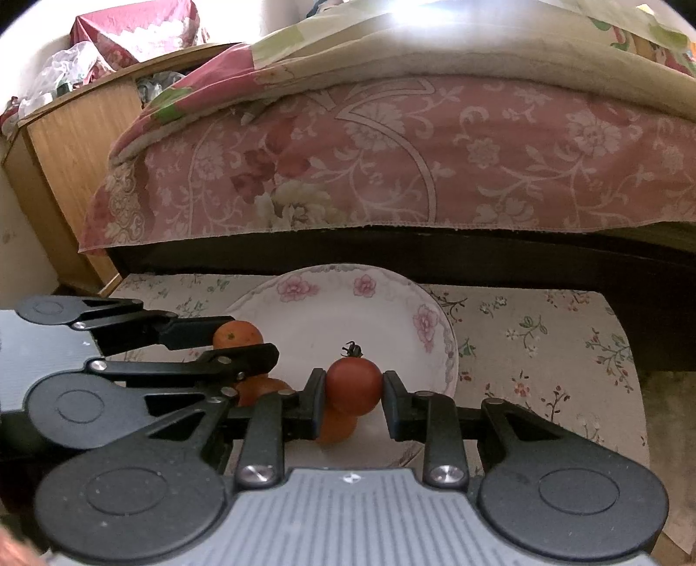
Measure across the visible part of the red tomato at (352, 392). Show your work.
Physical span ≈ 2.5 cm
Endpoints: (350, 414), (357, 357)
Span in pixels = √((357 - 350)² + (414 - 357)²) = 57 px
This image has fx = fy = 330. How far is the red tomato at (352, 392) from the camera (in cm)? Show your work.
Depth = focal length × physical span / span in pixels = 330 × 2.5 / 57 = 14.5 cm
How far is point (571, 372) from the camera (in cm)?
17.8
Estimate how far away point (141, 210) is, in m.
0.330
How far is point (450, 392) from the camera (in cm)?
15.9
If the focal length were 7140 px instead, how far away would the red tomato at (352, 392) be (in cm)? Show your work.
Depth = focal length × physical span / span in pixels = 7140 × 2.5 / 57 = 313.2 cm
